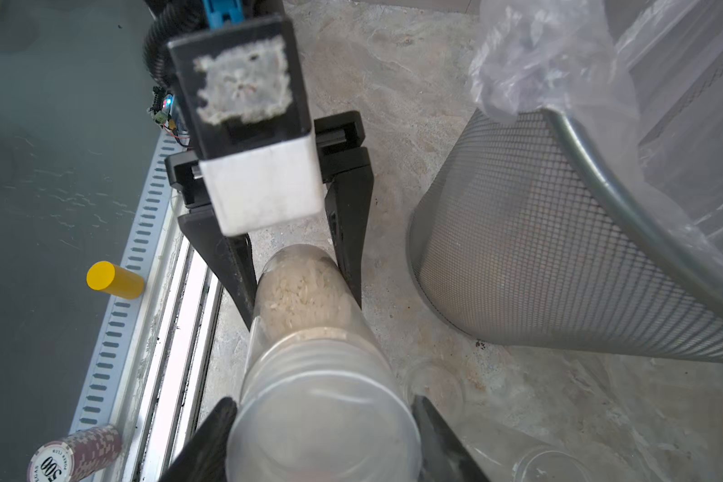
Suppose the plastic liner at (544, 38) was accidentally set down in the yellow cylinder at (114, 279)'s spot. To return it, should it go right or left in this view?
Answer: right
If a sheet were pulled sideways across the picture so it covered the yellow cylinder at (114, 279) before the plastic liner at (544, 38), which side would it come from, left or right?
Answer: left
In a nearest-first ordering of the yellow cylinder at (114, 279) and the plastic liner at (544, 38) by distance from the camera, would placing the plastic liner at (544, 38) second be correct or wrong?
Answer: wrong
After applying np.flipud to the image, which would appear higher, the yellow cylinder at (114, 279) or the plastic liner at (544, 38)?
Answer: the yellow cylinder
